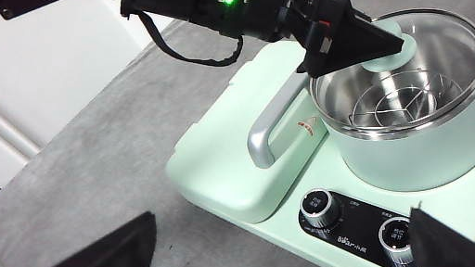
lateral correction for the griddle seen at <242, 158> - left
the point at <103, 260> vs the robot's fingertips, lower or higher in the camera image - lower
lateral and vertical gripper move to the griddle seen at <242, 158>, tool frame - left 1.7 in, then down 5.2 in
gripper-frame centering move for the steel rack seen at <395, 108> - right 4.5 in, then down 2.5 in
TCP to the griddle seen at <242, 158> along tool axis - 12.4 in
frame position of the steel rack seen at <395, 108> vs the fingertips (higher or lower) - higher
